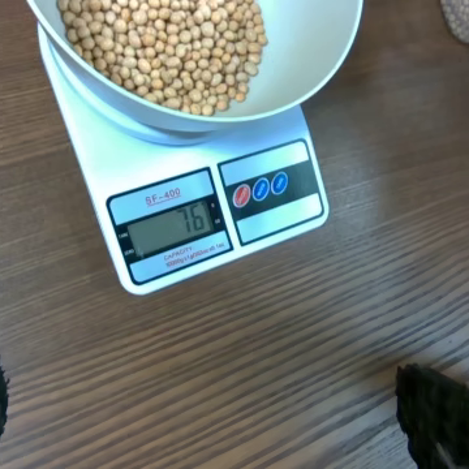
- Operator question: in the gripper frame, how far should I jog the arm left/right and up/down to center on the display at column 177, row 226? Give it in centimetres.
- Aligning the claw with the display at column 177, row 226 in the gripper's frame takes 2.1 cm to the left and 3.7 cm down.
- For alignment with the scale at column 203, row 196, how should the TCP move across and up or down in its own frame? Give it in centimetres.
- The alignment correction needed for the scale at column 203, row 196 in the gripper's frame is 0.5 cm to the left and 2.2 cm down.
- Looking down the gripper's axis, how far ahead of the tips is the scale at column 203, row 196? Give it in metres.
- 0.177 m.
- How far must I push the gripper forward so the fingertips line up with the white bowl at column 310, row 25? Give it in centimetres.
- 19.2 cm from the fingertips.
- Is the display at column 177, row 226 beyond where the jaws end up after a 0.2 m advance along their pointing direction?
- no
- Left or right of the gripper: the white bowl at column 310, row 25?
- Right, no doubt.
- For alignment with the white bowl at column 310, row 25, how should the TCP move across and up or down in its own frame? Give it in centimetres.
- The in-plane displacement from the gripper axis to the white bowl at column 310, row 25 amounts to 5.5 cm to the right and 7.4 cm up.
